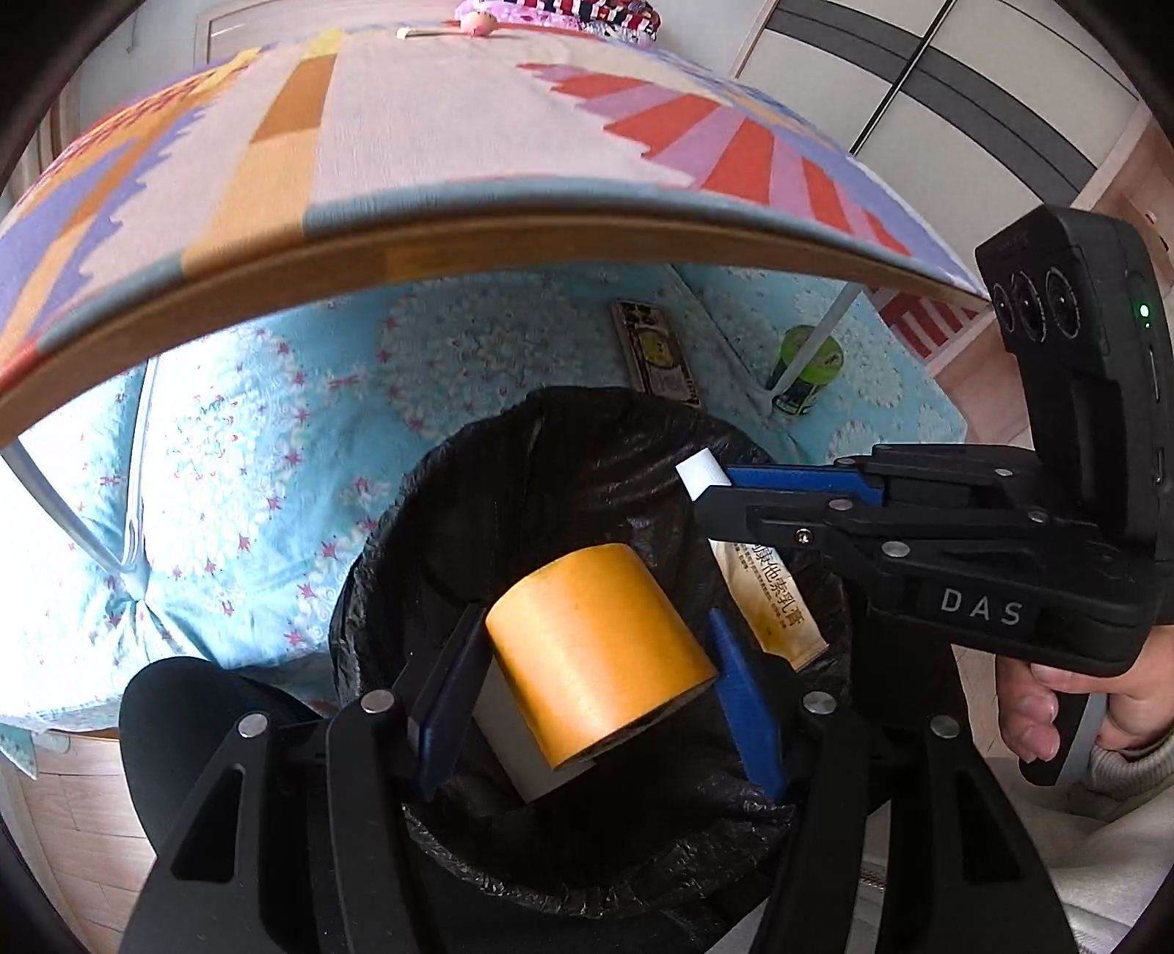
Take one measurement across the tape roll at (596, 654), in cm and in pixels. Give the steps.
True size ≈ 4.3 cm
Opposite edges: (514, 692), (671, 604)
Size in pixels = √((671 - 514)² + (692 - 604)²) = 180 px
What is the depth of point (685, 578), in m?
0.281
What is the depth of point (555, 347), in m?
0.408
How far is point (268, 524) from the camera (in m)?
0.272
